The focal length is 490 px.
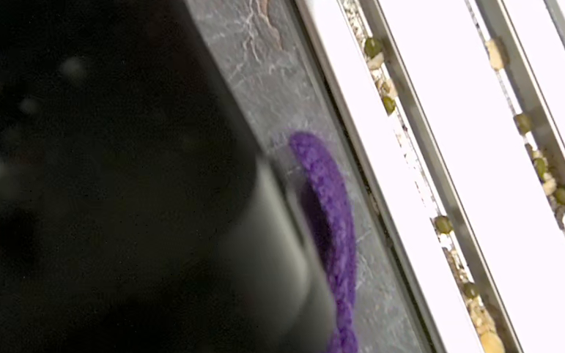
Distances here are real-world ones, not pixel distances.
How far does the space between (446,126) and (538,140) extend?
0.03 m

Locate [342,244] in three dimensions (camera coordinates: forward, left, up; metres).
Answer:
(0.127, -0.016, -0.017)

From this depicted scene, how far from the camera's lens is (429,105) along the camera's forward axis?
5.24 inches

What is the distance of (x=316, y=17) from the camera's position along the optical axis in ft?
0.46

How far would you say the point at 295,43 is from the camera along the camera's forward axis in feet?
0.46

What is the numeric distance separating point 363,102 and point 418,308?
0.06 m

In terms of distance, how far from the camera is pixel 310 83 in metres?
0.14

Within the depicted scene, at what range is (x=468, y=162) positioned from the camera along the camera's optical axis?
130 millimetres

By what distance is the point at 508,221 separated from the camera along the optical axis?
5.01 inches

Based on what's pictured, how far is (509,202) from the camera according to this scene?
12.8 cm

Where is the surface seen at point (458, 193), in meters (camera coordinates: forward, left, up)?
(0.130, -0.048, -0.005)

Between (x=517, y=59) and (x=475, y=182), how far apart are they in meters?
0.03

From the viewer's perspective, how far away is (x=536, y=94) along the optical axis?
128 mm

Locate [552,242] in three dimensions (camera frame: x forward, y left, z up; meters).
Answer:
(0.125, -0.072, -0.016)

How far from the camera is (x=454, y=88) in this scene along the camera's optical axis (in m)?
0.13

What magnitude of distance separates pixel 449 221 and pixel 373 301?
0.095 ft
